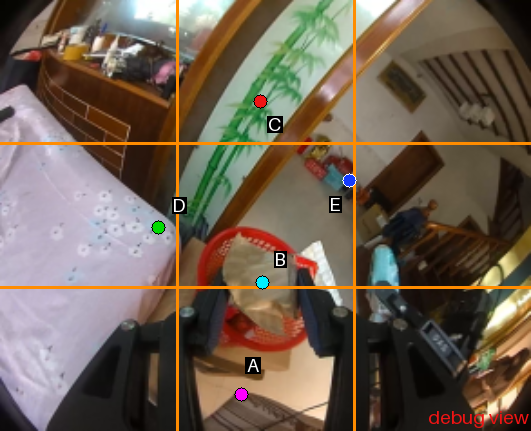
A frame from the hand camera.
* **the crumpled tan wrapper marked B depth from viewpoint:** 11.0 cm
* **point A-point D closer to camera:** Point D
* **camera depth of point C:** 48.1 cm
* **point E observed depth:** 377.0 cm
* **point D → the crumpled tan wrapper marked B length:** 24.9 cm
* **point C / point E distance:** 373.7 cm
